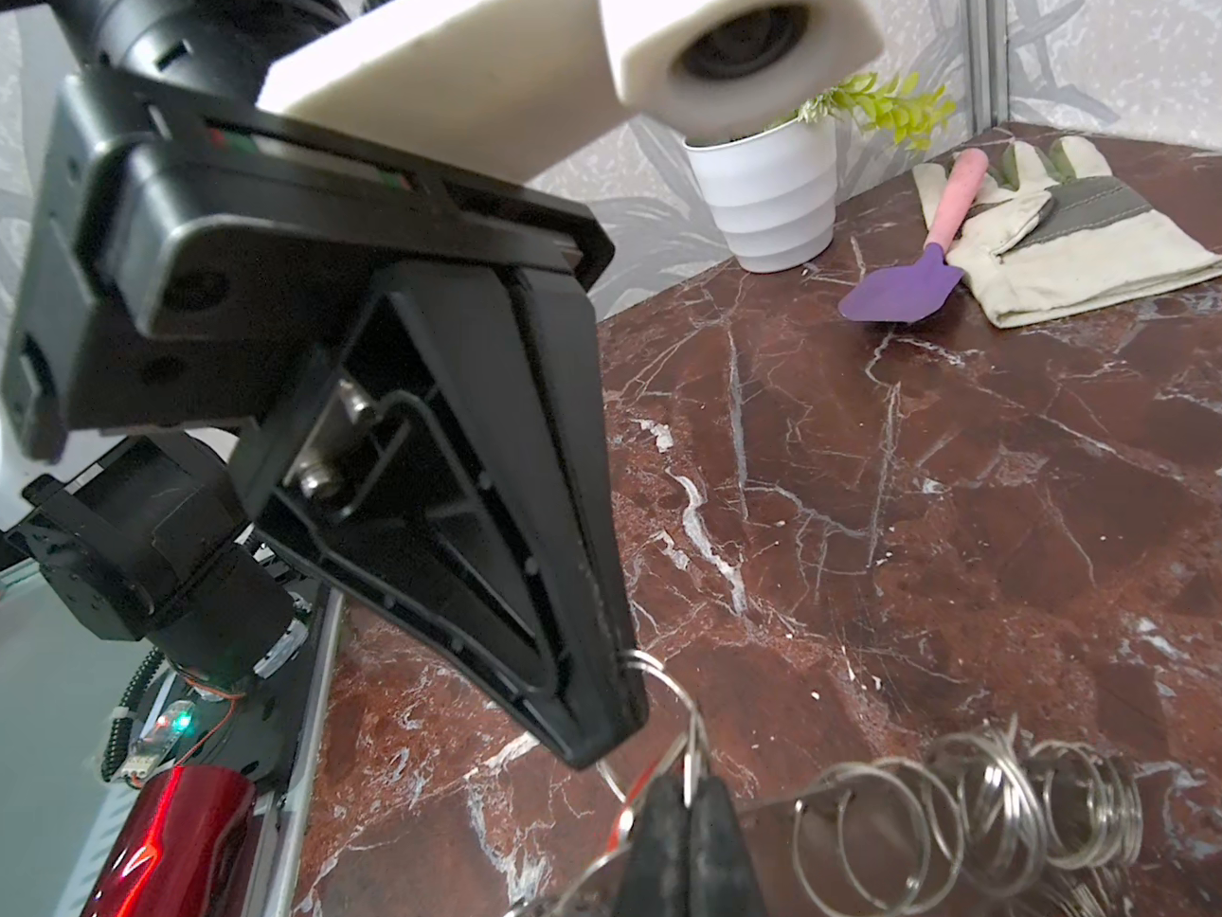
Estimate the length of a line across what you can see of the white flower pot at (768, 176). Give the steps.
Actual span ≈ 10.8 cm
Edges: (711, 211), (836, 184)
Apparent span = √((836 - 711)² + (211 - 184)²) = 128 px
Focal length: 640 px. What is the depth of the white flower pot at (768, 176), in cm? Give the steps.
Depth = focal length · actual span / apparent span = 640 · 10.8 / 128 = 54.0 cm
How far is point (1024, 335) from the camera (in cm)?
39.8
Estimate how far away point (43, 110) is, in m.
0.501
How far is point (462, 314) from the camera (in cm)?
10.2
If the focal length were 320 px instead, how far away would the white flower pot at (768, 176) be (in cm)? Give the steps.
Depth = focal length · actual span / apparent span = 320 · 10.8 / 128 = 27.0 cm
